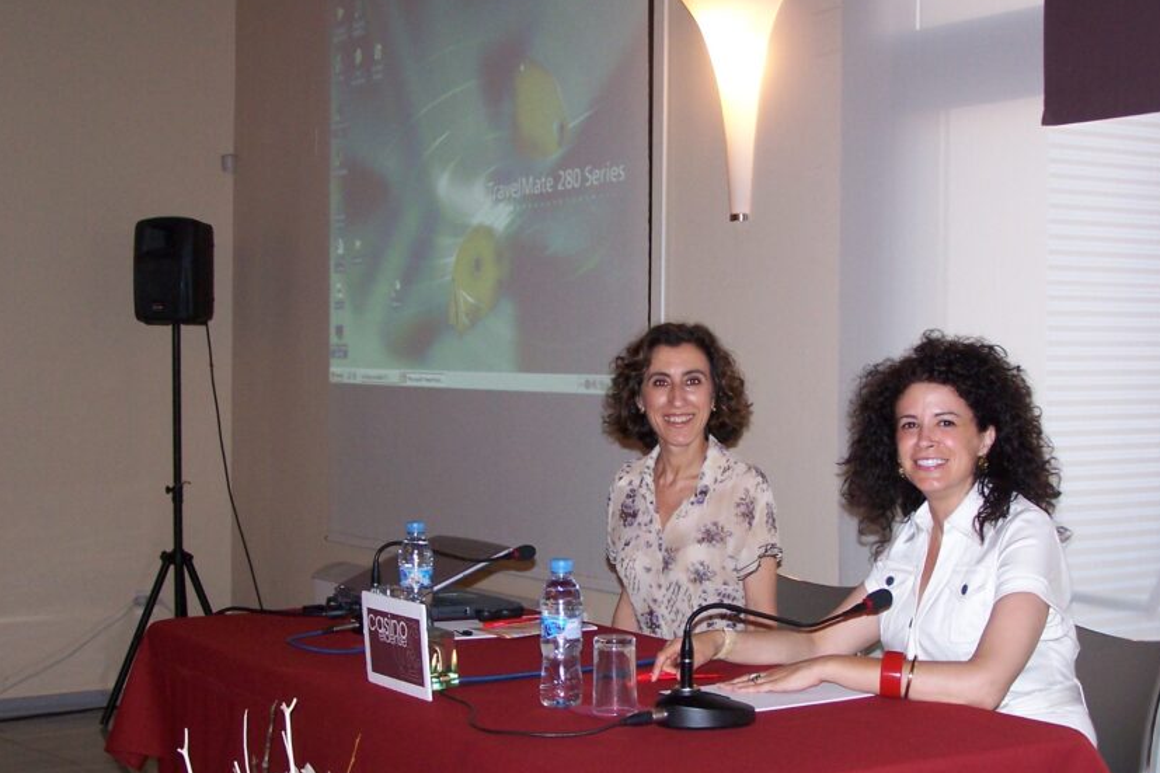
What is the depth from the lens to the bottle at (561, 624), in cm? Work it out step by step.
Edges: (561, 558), (561, 708)
Real span across the line of sight ≈ 21.0 cm
Apparent span = 708 − 558 = 150 px
Focal length ≈ 1980 px
Depth = focal length × real span ÷ apparent span = 1980 × 21.0 ÷ 150 = 277.2 cm
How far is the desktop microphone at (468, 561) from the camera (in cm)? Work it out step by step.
Edges: (372, 562), (534, 562)
Real span across the line of sight ≈ 28.5 cm
Apparent span = 534 − 372 = 162 px
Depth = focal length × real span ÷ apparent span = 1980 × 28.5 ÷ 162 = 348.3 cm
